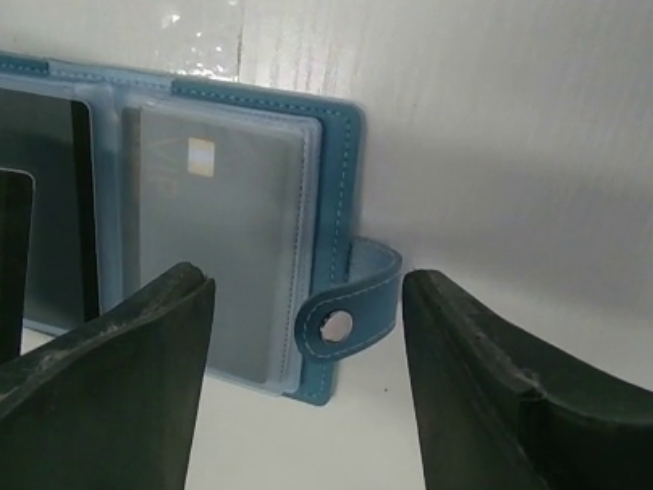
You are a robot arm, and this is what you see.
To slide the blue card holder at (91, 117) to the horizontal centre of the photo, which way should it move, right or left? right
If an object sitting exactly at the photo's centre swapped places with the thin dark credit card at (2, 128), which way would the thin dark credit card at (2, 128) move, left or right? right
Of the thin dark credit card at (2, 128) or the grey credit card at (217, 185), which would a right-moving sweep hit last? the grey credit card
